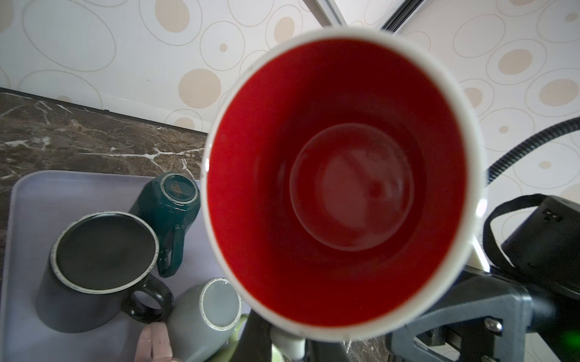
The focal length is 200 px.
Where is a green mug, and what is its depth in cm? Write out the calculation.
Position in the image: (166, 205)
Endpoints: (129, 211), (186, 230)
Apparent size = √((186 - 129)² + (230 - 211)²) = 60 px
Physical size ≈ 7.5 cm
Depth = focal length · physical size / apparent size = 200 · 7.5 / 60 = 25.0 cm
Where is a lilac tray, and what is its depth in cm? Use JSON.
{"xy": [53, 196], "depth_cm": 26.5}
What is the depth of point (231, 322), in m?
0.223
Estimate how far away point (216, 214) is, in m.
0.067
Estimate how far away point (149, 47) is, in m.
0.390
